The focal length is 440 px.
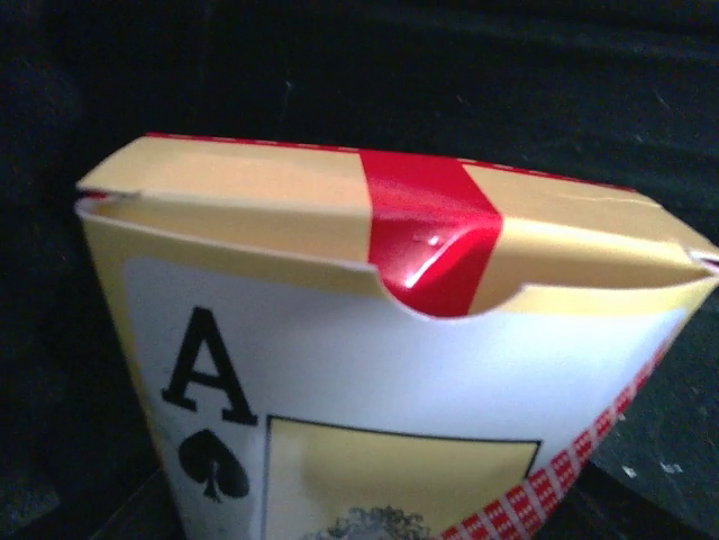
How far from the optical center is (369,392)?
0.165ft

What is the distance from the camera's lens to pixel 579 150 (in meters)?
0.09

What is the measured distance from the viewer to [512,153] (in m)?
0.10

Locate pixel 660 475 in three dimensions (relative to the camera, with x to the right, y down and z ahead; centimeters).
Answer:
(7.1, 4.7, 10.1)

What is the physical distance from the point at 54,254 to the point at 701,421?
16.5 cm

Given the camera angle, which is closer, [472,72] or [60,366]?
[472,72]

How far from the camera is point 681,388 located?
0.317 ft

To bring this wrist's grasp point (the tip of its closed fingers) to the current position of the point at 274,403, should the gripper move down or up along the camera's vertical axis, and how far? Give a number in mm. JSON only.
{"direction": "up", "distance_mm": 19}

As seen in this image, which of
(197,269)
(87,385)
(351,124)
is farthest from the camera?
(87,385)

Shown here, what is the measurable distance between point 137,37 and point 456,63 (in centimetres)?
8.0

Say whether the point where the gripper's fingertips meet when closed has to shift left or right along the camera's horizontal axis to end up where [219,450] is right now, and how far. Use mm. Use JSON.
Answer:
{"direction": "left", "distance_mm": 18}

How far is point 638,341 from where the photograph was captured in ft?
0.18

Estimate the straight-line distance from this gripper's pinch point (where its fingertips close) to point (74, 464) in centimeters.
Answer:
9.9

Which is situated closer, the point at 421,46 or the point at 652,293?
the point at 652,293

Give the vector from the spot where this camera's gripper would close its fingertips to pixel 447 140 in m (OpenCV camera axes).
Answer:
(0.021, -0.065, 0.007)

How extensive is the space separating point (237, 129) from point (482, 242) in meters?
0.09

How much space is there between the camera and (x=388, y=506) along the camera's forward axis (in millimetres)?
56

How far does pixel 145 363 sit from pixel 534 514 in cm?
5.7

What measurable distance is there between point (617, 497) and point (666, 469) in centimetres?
6.1

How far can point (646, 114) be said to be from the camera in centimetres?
8.9

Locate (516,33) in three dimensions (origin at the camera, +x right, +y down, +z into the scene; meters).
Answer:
(0.035, -0.052, 0.095)

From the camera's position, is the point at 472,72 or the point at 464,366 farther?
the point at 472,72

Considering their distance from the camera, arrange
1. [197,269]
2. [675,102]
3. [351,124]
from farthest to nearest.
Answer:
[351,124], [675,102], [197,269]

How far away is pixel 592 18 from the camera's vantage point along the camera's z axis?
9.0cm

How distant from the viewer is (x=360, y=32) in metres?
0.10

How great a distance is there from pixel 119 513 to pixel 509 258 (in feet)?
0.19

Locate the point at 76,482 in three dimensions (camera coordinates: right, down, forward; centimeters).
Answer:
(-8.7, 6.6, 13.6)
